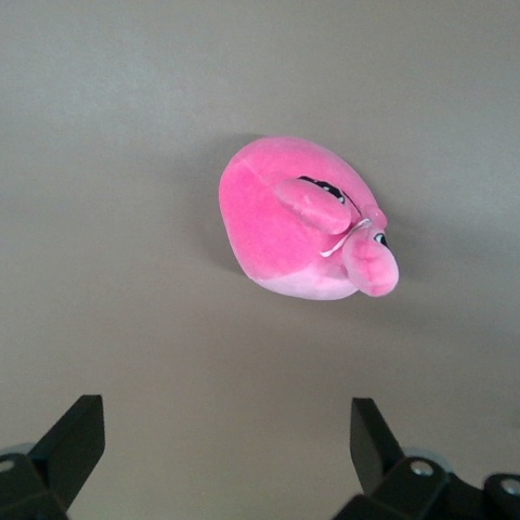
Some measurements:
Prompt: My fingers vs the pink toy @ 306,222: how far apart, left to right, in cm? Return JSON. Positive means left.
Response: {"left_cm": -4.8}

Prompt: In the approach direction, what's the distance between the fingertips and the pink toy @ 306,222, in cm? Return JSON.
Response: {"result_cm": 15.6}

